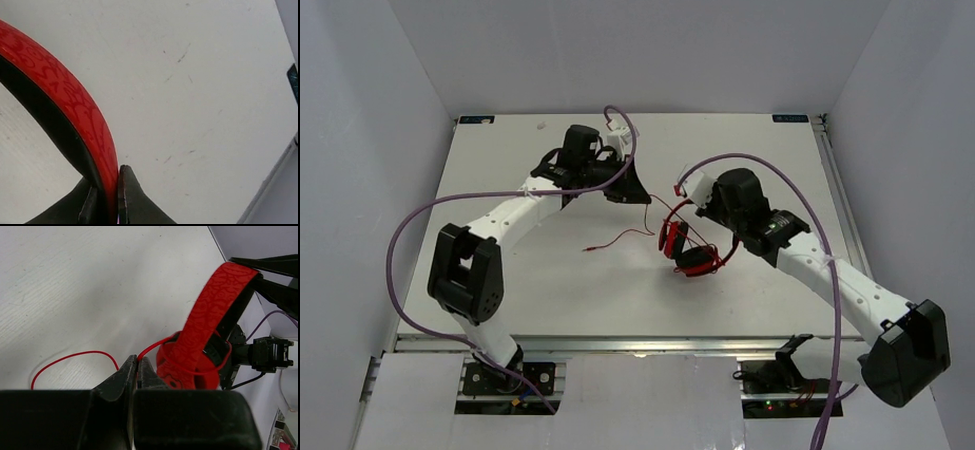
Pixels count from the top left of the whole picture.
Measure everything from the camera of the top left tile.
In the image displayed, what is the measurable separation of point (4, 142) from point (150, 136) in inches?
6.88

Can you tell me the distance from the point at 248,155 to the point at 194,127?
0.136 meters

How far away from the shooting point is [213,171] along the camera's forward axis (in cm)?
46.9

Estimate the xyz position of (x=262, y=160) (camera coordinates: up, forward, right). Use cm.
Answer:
(-8.4, 54.4, 19.2)

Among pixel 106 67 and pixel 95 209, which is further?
pixel 106 67

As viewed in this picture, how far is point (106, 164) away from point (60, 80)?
33mm

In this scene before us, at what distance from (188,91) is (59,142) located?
0.339 m

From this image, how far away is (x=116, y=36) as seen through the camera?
0.360 metres

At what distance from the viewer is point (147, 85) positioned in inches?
15.33

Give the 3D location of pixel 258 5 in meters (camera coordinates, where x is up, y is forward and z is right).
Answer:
(0.166, 0.519, 0.171)

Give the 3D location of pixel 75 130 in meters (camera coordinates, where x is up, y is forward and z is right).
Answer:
(-0.006, 0.101, -0.024)

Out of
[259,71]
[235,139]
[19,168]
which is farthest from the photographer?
[259,71]

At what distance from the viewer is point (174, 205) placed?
0.422 meters

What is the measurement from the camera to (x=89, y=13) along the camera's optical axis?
33.9 centimetres

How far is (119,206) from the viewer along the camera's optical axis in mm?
105

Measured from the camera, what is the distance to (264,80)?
0.537m

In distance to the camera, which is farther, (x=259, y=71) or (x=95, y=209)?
(x=259, y=71)

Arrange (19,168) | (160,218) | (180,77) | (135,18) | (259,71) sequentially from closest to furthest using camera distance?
(160,218), (19,168), (135,18), (180,77), (259,71)

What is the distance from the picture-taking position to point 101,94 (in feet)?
1.148

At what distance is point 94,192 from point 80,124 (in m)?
0.027

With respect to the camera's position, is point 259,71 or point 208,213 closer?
point 208,213

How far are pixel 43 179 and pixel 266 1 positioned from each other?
17.54 inches

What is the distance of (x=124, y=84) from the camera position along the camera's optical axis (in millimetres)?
369
